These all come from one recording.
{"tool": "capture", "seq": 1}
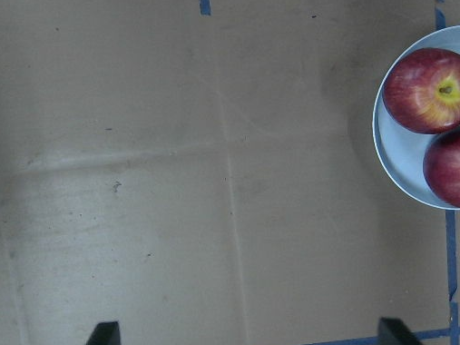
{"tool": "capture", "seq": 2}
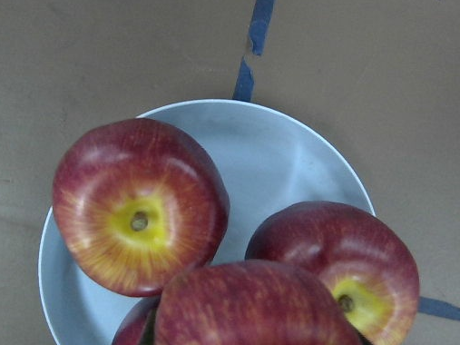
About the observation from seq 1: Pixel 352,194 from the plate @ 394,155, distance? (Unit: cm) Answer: 5.9
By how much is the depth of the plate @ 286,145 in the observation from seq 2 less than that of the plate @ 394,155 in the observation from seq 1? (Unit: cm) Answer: 21.4
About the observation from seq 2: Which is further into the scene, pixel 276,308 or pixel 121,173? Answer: pixel 121,173
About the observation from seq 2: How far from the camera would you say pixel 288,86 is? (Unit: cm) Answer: 23.6
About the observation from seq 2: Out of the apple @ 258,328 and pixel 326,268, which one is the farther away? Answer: pixel 326,268
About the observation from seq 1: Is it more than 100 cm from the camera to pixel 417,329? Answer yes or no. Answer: no
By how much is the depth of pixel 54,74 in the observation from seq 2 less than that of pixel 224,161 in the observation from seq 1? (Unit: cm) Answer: 22.1
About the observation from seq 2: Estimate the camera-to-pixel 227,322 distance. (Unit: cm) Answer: 10.7
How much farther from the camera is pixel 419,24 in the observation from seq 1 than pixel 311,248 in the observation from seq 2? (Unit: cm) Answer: 25.5
